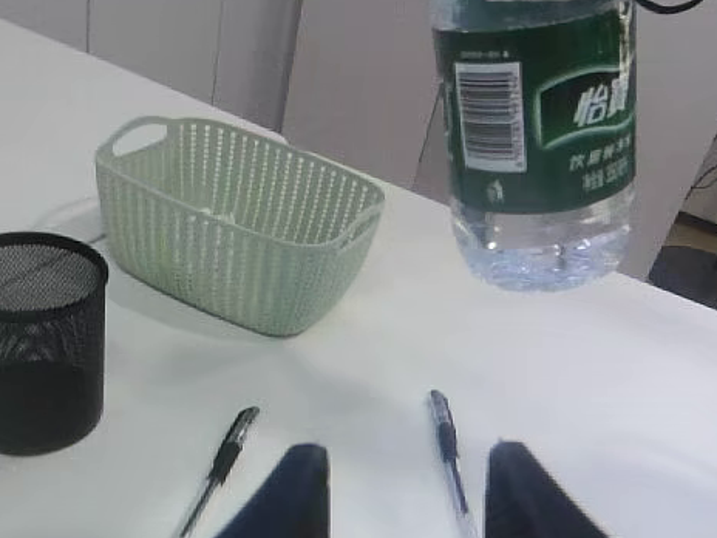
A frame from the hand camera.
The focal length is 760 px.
the bottle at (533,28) forward distance from tips along the approach axis: 7 inches
gripper lateral delta to the bottle: 2 inches right
required lateral move for the basket at (217,238): Left
the basket at (217,238) along-axis offset from the jaw tips: 16 inches
